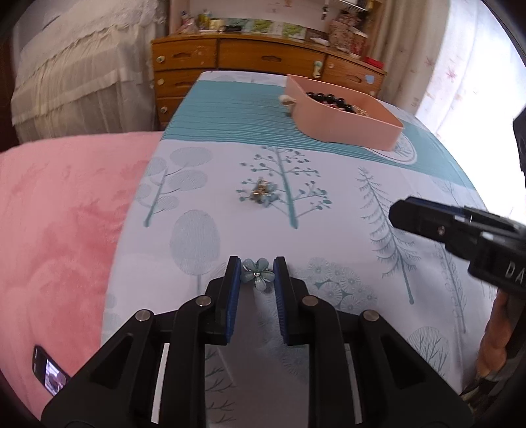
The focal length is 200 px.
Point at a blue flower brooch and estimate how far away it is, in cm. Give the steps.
Location: (257, 274)
Edges: (257, 259), (257, 290)
Size in the image = 290 - 259 = 31 px
True size ≈ 2.3 cm
Depth = focal length × true size / size in the image = 200 × 2.3 / 31 = 14.8 cm
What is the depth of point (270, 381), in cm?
9.7
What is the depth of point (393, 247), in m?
0.173
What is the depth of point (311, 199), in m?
0.200
